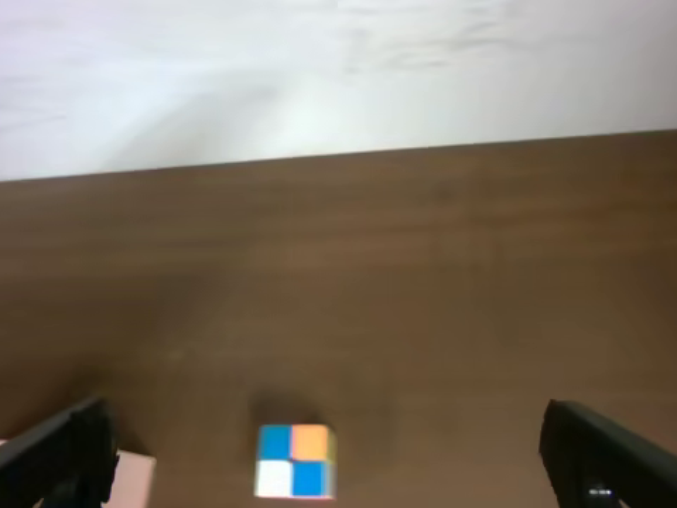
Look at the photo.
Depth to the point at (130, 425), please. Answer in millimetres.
Approximately 414 mm

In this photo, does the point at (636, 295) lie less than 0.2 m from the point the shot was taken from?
Nope

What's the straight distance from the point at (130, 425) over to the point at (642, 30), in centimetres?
Approximately 57.8 cm

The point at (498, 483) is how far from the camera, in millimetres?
Approximately 356 mm

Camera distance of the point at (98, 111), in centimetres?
Approximately 49.1 cm

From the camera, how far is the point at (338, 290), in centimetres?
Approximately 45.4 cm

